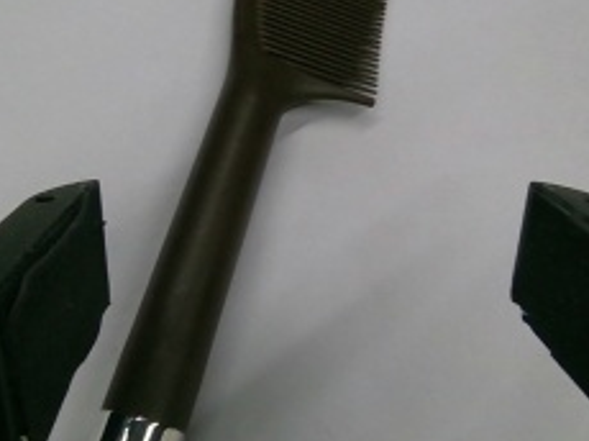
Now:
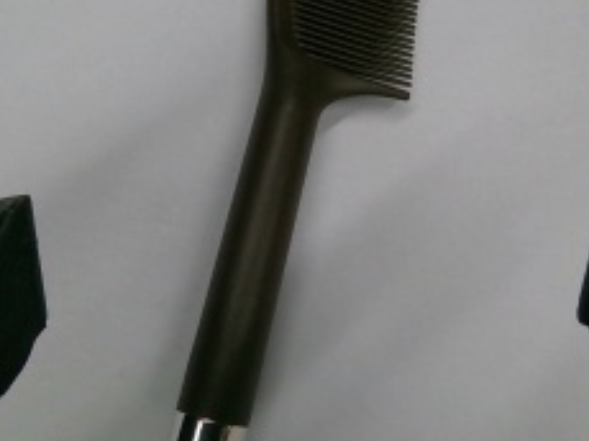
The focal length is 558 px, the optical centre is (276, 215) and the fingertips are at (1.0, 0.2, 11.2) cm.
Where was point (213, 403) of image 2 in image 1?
[148, 402]
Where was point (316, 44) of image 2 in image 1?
[281, 48]
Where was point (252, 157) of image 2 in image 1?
[207, 147]
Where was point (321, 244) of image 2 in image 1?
[280, 248]
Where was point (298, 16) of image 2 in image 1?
[265, 18]
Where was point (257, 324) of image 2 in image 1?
[203, 314]
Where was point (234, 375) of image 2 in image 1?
[174, 369]
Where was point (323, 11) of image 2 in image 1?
[291, 14]
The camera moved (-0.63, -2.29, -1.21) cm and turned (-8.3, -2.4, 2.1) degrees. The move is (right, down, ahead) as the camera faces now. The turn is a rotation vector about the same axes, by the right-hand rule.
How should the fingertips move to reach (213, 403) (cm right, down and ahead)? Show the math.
Same point in image 1: (148, 402)
Lens distortion: small
With the camera's turn undone = (148, 402) rotated by (8.3, 2.4, -2.1) degrees = (182, 318)
Parallax in y = 318 - 403 = -85 px
Pixels from centre = 318 - 215 = 103 px
Depth = (focal length * move down - pixels from centre * move ahead) / parallax = (558 * (-2.29) - 103 * (-1.21)) / (-85) = (-1277.82 - (-124.63)) / (-85) = -1153.19 / (-85) = 13.6 cm
Right of the camera = (x - centre x) * depth / focal length = (213 - 276) * 13.6 / 558 = -1.5 cm
Down from the camera = (y - centre y) * depth / focal length = (403 - 215) * 13.6 / 558 = 4.6 cm
From the fingertips = (right, down, depth) - fingertips = (-1.5, 4.6, 13.6) - (1.0, 0.2, 11.2) = (-2.5, 4.4, 2.4) cm
If I closed now, would that point be between the fingertips? no
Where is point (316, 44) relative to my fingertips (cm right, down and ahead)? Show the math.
Same point in image 1: (281, 48)
Lens distortion: small
With the camera's turn undone = (281, 48) rotated by (8.3, 2.4, -2.1) degrees = (297, -45)
Parallax in y = -45 - 44 = -89 px
Pixels from centre = -45 - 215 = -260 px
Depth = (focal length * move down - pixels from centre * move ahead) / parallax = (558 * (-2.29) - (-260) * (-1.21)) / (-89) = (-1277.82 - 314.6) / (-89) = -1592.42 / (-89) = 17.9 cm
Right of the camera = (x - centre x) * depth / focal length = (316 - 276) * 17.9 / 558 = 1.3 cm
Down from the camera = (y - centre y) * depth / focal length = (44 - 215) * 17.9 / 558 = -5.5 cm
From the fingertips = (right, down, depth) - fingertips = (1.3, -5.5, 17.9) - (1.0, 0.2, 11.2) = (0.3, -5.7, 6.7) cm
If I closed now, would that point be between the fingertips? no
